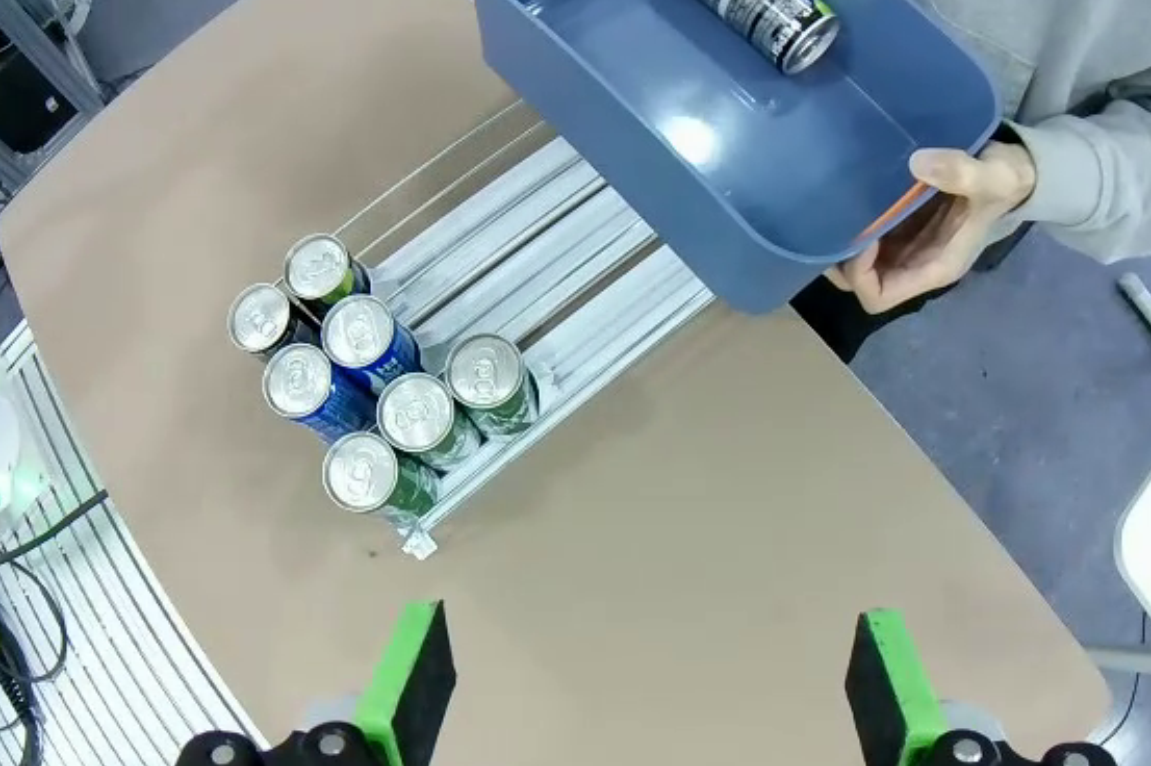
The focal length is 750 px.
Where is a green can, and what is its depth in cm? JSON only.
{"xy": [488, 375], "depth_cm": 48.1}
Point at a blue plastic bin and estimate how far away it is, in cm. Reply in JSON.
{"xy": [766, 175], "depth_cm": 44.0}
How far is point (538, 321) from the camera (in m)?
0.629
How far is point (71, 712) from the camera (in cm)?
65.3
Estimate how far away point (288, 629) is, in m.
0.572
